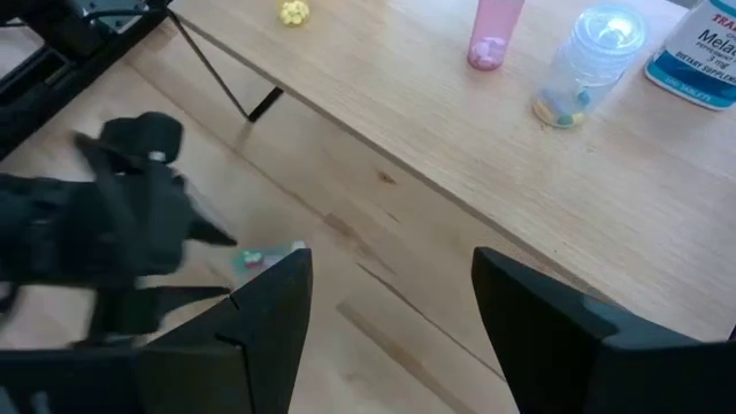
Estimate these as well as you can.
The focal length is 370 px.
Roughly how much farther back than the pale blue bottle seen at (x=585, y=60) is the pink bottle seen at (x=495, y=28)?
Close to 3.4 centimetres.

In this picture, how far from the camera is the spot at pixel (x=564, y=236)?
It's about 19.7 centimetres away.

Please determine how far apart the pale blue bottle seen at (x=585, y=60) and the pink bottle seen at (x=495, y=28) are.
approx 5.5 centimetres

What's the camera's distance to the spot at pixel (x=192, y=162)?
40.4 centimetres.

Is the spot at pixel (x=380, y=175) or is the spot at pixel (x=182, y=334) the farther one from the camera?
Looks like the spot at pixel (x=380, y=175).

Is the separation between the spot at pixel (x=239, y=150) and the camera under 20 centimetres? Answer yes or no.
No

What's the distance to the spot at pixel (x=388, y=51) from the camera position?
Maybe 24.9 centimetres.

